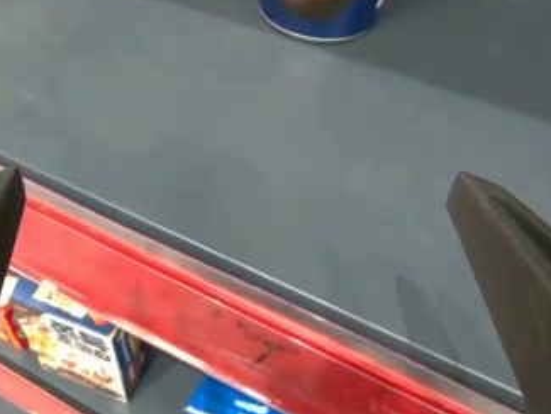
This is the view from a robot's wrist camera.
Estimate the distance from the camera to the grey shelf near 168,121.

About 23.8 cm.

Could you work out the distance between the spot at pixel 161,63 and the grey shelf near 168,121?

About 3.8 cm.

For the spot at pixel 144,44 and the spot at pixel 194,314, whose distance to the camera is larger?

The spot at pixel 144,44.

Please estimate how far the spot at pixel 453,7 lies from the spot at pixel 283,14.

About 9.4 cm.

